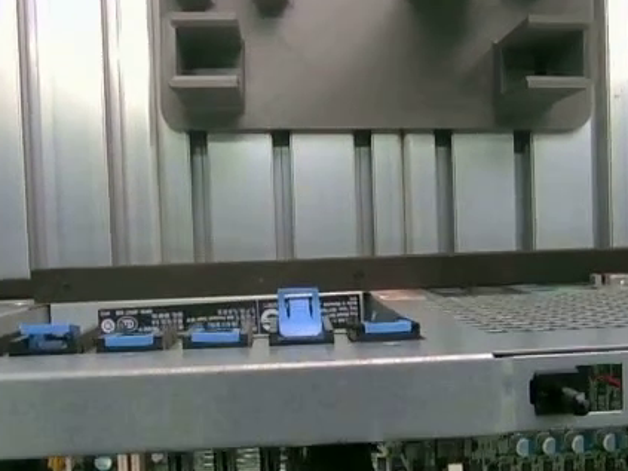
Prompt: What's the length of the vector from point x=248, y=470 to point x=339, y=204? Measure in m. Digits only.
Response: 0.132

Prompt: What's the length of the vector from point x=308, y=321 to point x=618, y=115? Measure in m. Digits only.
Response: 0.231

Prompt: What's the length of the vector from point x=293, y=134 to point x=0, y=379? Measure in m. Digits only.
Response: 0.197

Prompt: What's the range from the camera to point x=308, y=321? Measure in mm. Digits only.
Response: 147

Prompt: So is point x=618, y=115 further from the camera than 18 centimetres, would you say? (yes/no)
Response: yes

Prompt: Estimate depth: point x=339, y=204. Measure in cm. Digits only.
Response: 28.7

